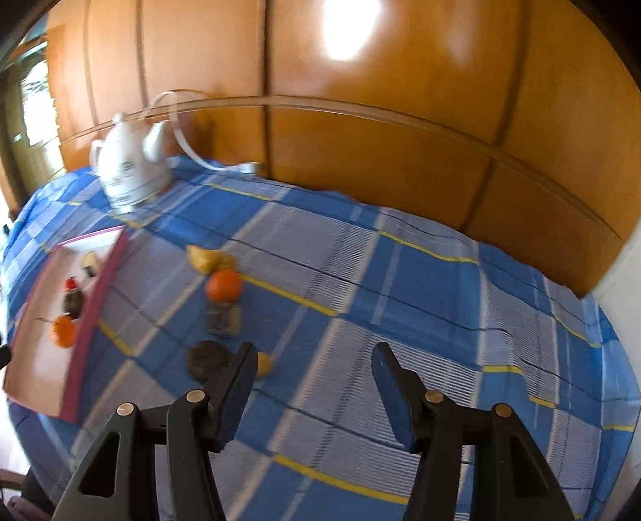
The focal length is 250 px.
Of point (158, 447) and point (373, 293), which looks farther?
point (373, 293)

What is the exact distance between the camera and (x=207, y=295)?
26.7cm

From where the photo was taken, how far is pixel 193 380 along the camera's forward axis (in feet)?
0.64

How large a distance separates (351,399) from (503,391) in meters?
0.16

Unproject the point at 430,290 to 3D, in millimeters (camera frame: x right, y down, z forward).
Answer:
(139, 35, 293)

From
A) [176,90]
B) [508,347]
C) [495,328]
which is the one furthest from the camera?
[176,90]

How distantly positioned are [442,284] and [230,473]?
0.32m

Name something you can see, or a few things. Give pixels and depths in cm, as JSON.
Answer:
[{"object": "checked desk", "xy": [401, 281], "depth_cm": 30.1}]

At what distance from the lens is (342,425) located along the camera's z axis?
7.10 inches

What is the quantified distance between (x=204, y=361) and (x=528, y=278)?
48.8 cm

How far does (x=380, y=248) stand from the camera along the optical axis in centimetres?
33.8

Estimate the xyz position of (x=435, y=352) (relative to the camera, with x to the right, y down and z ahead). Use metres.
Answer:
(0.123, 0.095, 0.234)

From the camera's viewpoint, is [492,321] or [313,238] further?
[313,238]

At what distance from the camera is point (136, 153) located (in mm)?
333

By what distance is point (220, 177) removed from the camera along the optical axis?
18.27 inches

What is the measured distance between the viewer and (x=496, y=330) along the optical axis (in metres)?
0.23

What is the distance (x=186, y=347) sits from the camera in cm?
21.9

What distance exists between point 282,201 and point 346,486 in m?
0.39
